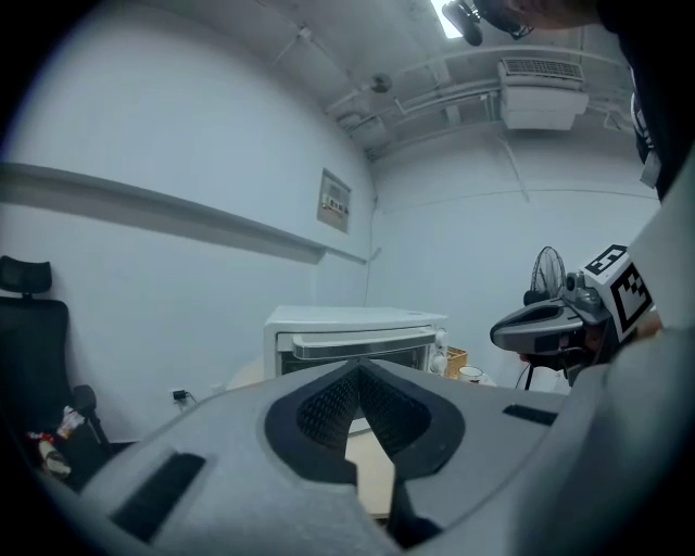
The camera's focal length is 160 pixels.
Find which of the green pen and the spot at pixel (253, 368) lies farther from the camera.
Can't see any green pen
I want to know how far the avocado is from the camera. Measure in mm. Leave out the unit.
Not found
